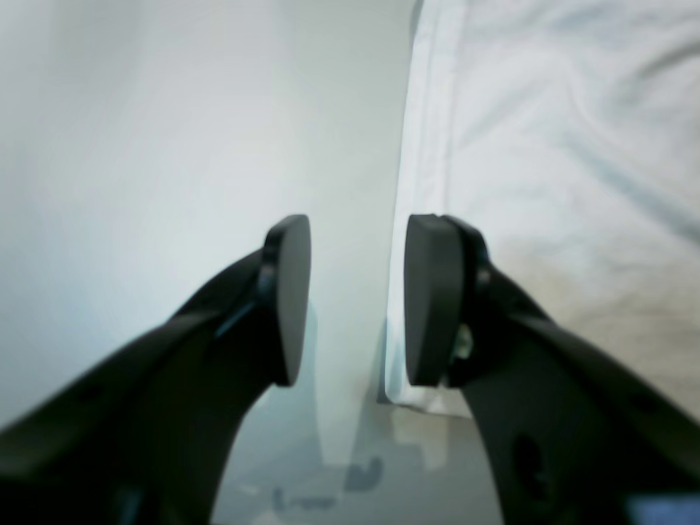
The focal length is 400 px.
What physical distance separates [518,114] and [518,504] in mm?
210

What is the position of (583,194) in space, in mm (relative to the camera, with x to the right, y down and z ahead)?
(133, -39, 218)

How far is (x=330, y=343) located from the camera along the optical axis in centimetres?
22.0

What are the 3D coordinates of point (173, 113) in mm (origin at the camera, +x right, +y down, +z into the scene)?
(-101, -86, 235)

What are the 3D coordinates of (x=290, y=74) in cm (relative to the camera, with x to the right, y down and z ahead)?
(-3.4, -10.9, 23.3)

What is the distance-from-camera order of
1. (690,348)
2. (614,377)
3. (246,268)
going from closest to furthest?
(614,377) → (246,268) → (690,348)

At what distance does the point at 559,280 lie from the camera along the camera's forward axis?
214mm

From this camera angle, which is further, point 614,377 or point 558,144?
point 558,144

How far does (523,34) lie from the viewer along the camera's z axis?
0.746 feet

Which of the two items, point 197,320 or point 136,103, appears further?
point 136,103

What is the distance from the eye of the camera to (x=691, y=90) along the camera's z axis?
0.721 feet

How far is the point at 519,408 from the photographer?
0.076m

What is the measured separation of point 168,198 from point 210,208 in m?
0.025

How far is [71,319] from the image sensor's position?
22.7cm

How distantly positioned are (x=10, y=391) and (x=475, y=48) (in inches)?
12.82

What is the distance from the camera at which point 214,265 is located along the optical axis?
0.226 m

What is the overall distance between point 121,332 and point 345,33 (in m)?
0.212

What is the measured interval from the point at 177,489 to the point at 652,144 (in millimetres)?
275

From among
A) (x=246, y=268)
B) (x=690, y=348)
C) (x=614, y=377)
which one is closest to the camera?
(x=614, y=377)

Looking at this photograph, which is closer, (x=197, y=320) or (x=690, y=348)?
(x=197, y=320)

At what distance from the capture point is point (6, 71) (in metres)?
0.242

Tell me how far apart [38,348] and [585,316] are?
11.95 inches

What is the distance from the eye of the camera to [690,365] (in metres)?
0.206
